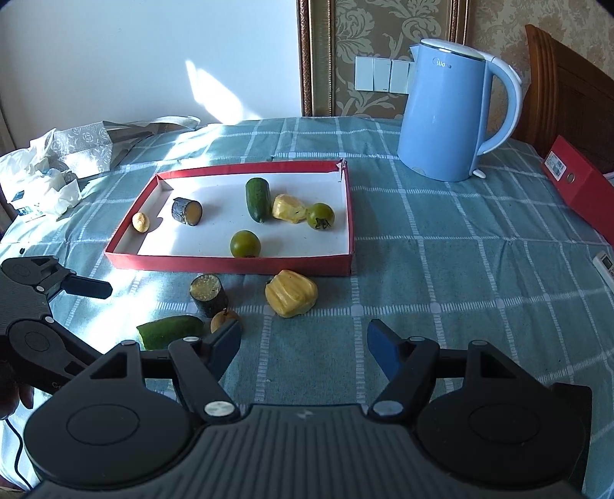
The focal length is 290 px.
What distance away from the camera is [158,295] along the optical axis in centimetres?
30.9

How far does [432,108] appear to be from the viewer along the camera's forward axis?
37.7cm

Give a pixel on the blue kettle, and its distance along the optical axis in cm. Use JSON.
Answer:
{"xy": [446, 115], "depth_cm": 36.9}

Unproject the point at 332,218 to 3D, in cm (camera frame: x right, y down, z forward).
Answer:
(3.4, -4.5, 34.4)

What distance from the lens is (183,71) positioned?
2.083 ft

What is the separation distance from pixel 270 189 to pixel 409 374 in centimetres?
38.2

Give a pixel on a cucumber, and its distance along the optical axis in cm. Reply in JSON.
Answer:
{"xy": [257, 197], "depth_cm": 36.8}

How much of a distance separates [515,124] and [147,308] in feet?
1.875

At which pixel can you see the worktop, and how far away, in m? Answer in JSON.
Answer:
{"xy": [461, 268], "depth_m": 0.317}

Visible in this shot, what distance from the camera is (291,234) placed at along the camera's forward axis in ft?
1.178

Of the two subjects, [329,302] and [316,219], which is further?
[316,219]

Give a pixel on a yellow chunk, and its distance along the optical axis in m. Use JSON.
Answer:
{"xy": [289, 209], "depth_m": 0.357}

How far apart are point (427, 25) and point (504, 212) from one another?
0.480 m

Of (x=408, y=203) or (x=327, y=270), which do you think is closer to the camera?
(x=327, y=270)

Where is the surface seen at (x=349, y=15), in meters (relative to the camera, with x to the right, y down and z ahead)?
(0.100, -0.539, 0.472)

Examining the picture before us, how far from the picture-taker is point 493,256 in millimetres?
324

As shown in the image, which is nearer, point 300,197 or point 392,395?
point 392,395

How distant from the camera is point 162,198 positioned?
0.432m

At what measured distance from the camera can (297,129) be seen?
1.880ft

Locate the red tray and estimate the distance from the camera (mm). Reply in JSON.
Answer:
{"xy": [230, 264], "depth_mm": 305}

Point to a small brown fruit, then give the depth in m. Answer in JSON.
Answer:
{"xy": [140, 222], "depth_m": 0.360}

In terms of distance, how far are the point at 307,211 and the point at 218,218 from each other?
5.06 inches

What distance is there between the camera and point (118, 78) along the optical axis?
61.4 cm
